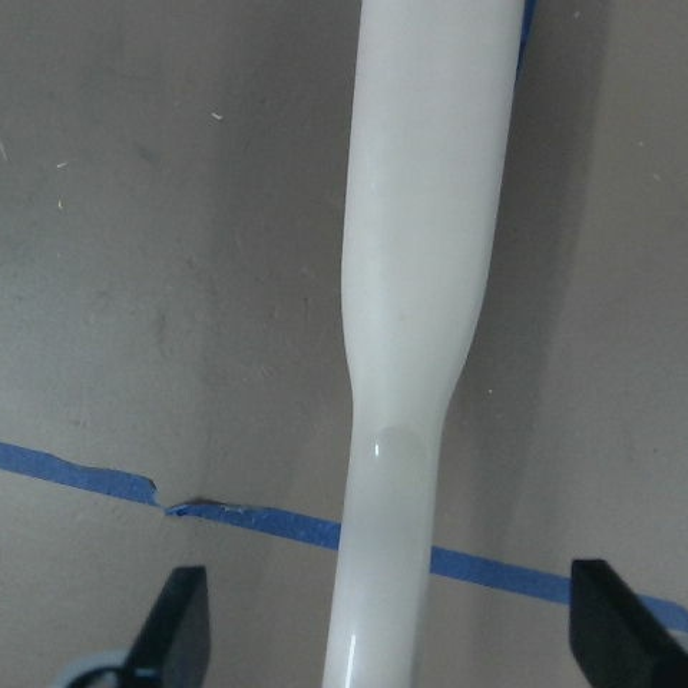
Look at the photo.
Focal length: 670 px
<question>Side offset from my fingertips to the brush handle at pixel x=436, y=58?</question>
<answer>Right 1.2 cm</answer>
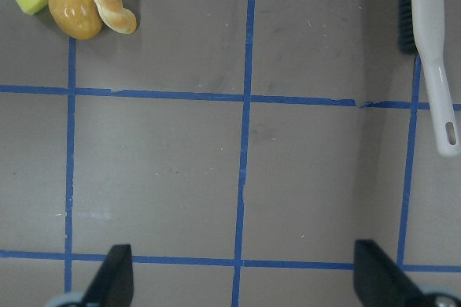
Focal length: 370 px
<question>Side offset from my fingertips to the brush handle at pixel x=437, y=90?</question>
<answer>Right 26.0 cm</answer>
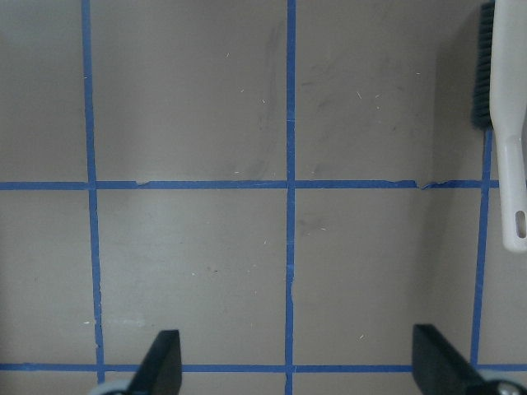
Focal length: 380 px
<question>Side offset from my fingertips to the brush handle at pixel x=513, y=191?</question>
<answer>Right 24.1 cm</answer>
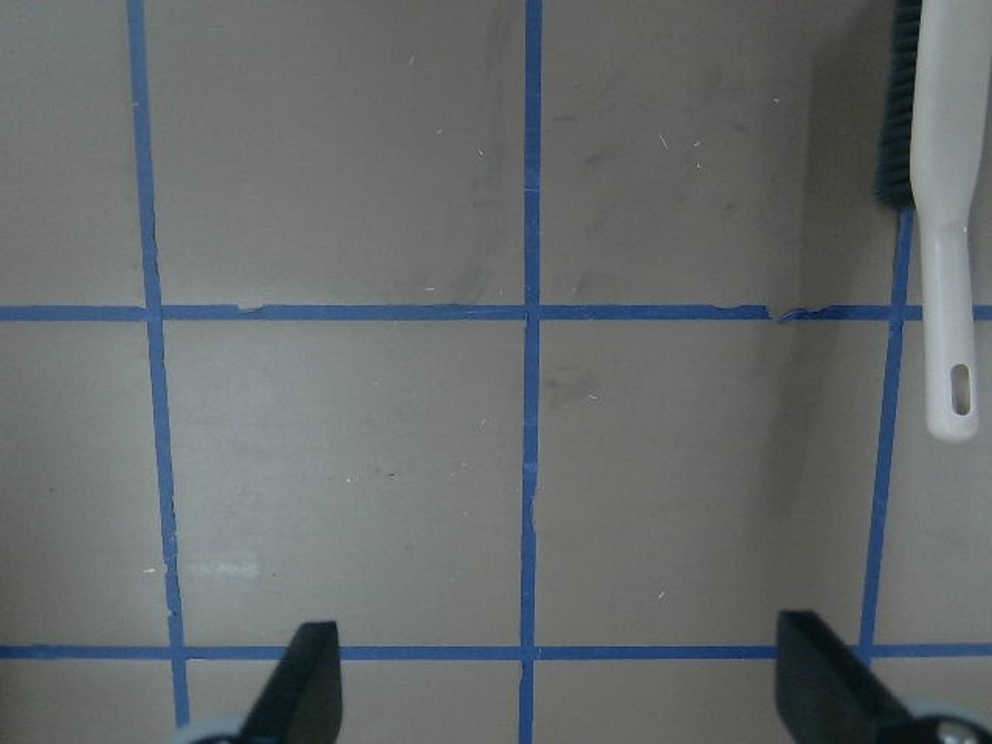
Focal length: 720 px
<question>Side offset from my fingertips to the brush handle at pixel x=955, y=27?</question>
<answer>Right 23.2 cm</answer>
